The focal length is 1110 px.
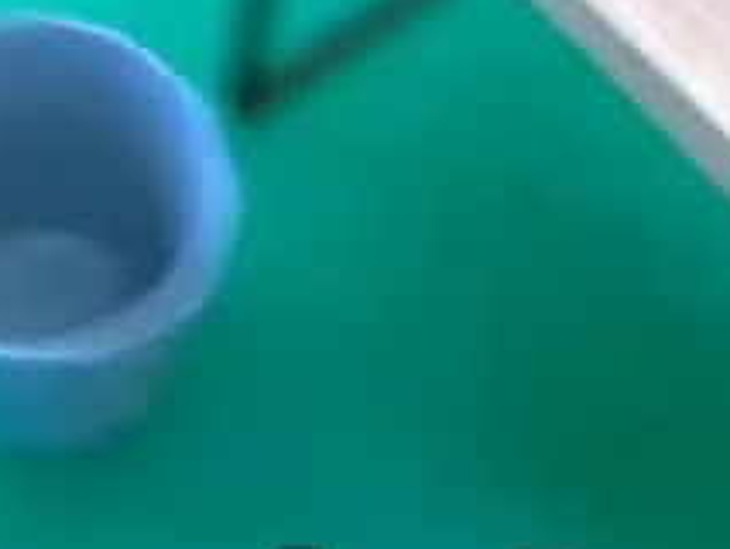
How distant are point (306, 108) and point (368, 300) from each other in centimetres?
7.5

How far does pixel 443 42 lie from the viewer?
0.419m

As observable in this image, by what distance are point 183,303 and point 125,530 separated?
0.326 ft

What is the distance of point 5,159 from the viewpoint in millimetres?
304

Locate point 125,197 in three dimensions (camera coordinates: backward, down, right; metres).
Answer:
(-0.321, -0.022, -0.069)

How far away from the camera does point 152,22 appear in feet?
1.303

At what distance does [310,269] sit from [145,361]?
108 millimetres

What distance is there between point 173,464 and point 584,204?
173 millimetres

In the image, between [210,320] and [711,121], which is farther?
[210,320]

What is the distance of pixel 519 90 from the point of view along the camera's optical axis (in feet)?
1.367

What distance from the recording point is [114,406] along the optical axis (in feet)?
0.961

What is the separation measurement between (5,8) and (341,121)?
0.398 ft

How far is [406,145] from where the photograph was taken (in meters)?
0.397

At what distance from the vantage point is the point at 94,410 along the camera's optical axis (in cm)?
28.5

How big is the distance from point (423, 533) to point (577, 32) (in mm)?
161

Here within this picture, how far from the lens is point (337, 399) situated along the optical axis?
1.149ft

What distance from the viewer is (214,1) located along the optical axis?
406mm

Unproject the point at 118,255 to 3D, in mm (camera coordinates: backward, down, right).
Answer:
(-342, -5, -76)

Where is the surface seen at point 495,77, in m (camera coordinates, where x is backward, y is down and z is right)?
(-0.417, -0.070, 0.047)
